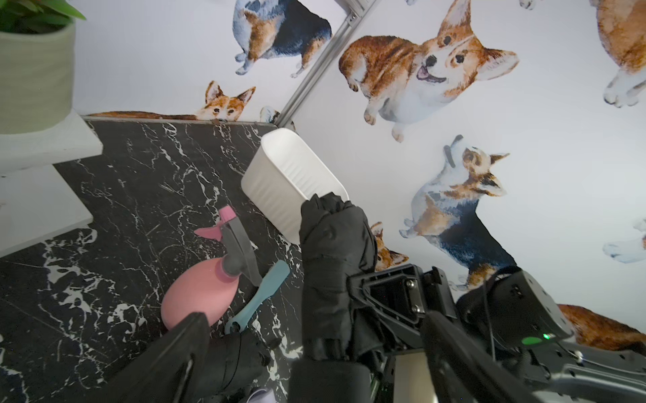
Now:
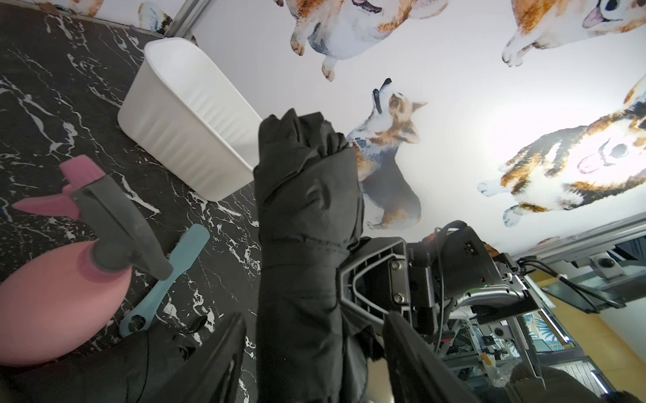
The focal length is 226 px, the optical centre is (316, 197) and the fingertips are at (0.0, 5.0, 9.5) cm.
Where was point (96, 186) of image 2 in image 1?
[232, 222]
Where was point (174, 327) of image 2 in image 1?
[257, 337]
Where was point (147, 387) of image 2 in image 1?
[237, 374]
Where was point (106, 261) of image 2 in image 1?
[229, 269]
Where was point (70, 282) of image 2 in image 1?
[210, 280]
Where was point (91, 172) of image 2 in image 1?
[231, 214]
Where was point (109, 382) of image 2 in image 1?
[215, 359]
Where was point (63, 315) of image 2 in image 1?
[203, 300]
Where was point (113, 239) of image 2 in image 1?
[234, 255]
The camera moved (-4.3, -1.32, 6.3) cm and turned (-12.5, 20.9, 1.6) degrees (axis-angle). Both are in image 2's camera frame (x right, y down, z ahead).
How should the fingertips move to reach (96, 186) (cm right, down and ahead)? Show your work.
In image 1: (232, 222)
Lens distortion: small, but non-square pixels can throw off triangulation
Estimated depth ≈ 13.0 cm
Right of the camera = (x - centre x) · depth / focal length = (96 - 316) · 13.0 / 226 = -12.7 cm
Down from the camera = (y - centre y) · depth / focal length = (186 - 197) · 13.0 / 226 = -0.6 cm
From the fingertips = (right, down, depth) - fingertips = (-12.7, -0.6, 13.0) - (0.0, 5.0, 9.5) = (-12.7, -5.6, 3.5) cm
Between the fingers? no
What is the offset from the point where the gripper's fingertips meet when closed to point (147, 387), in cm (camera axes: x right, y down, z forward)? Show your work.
In image 1: (237, 374)
Lens distortion: small
Corrected for the turn = (237, 374) rotated by (12.5, -20.9, -1.6) degrees = (153, 334)
Shift in y = 334 - 387 = -53 px
Pixels from centre = 334 - 197 = 137 px
Depth = (focal length · move down - pixels from centre · move ahead) / shift = (226 · (-1.32) - 137 · 6.3) / (-53) = (-298.32 - 863.1) / (-53) = -1161.42 / (-53) = 21.9 cm
Right of the camera ≈ -16.3 cm
Down from the camera ≈ 17.4 cm
From the fingertips = (right, down, depth) - fingertips = (-16.3, 17.4, 21.9) - (0.0, 5.0, 9.5) = (-16.3, 12.4, 12.4) cm
Between the fingers? no
